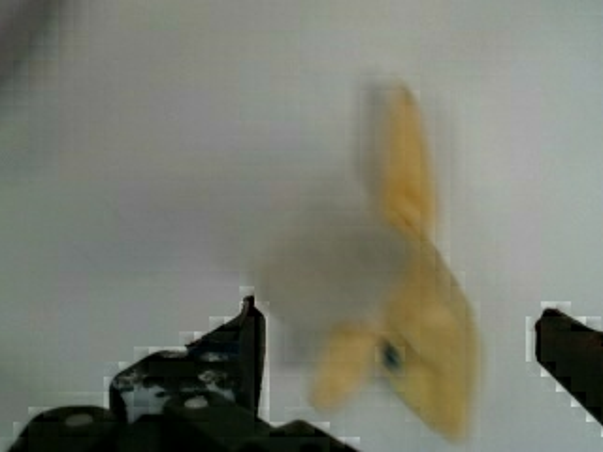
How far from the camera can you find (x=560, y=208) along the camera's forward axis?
0.232 m

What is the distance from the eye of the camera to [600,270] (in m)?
0.232

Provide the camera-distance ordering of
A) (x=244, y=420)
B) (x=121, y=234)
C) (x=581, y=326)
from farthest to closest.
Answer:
(x=121, y=234) → (x=581, y=326) → (x=244, y=420)

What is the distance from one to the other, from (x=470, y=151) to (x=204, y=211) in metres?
0.109

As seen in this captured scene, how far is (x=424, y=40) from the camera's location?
0.770 ft

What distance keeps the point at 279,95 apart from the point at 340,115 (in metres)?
0.025

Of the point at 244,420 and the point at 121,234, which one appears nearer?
the point at 244,420

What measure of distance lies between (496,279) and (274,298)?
3.49 inches

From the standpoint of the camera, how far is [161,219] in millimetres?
227

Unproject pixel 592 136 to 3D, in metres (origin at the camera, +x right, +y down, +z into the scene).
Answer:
(0.116, -0.036, 0.235)

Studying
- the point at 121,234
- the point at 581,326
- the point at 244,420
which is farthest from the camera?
the point at 121,234

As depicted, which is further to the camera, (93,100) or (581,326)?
(93,100)

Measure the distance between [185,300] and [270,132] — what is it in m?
0.074

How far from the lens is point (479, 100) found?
0.772 ft

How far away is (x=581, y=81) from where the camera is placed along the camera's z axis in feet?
0.779

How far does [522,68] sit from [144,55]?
0.498ft

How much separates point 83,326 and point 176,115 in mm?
90

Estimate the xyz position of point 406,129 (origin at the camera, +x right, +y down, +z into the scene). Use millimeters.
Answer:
(42, -39, 236)

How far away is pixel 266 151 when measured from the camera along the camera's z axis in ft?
0.749

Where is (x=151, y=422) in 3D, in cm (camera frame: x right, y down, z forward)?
(-2.6, 3.5, 10.2)

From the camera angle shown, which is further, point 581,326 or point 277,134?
point 277,134

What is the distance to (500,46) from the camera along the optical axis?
0.779ft

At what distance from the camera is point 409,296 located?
0.772ft
